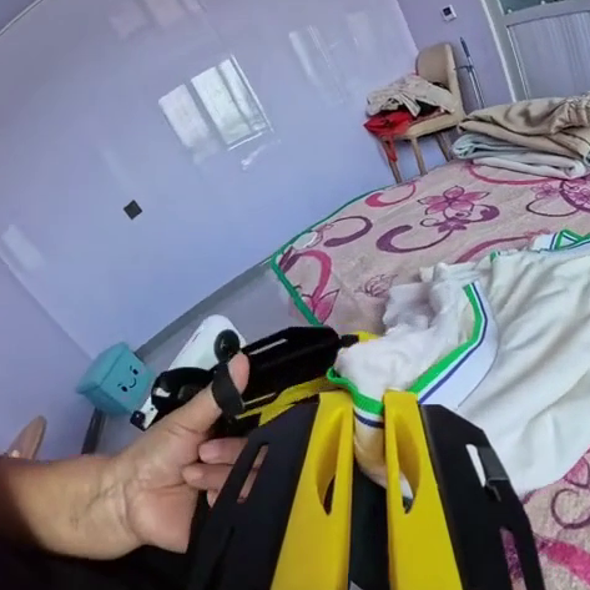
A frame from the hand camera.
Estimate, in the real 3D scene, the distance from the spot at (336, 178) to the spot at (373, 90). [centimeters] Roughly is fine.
Around 72 centimeters, point to point.
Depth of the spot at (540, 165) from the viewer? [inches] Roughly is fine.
About 24 inches.
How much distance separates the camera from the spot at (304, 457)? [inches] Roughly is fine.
About 3 inches from the camera.
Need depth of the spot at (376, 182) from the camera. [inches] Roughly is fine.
The camera is 106 inches from the spot at (376, 182).
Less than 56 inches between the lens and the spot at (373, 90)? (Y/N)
N
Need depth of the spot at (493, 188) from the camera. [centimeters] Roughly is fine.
64 centimeters.
